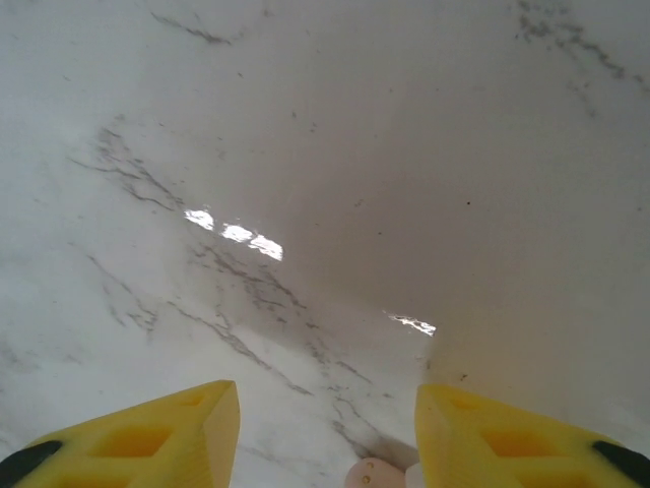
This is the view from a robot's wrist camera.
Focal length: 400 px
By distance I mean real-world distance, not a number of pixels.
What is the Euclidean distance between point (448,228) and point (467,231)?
Roughly 0.4 centimeters.
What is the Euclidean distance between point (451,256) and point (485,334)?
I'd say 2.0 centimeters.
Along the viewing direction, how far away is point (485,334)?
8.6 centimeters, roughly.
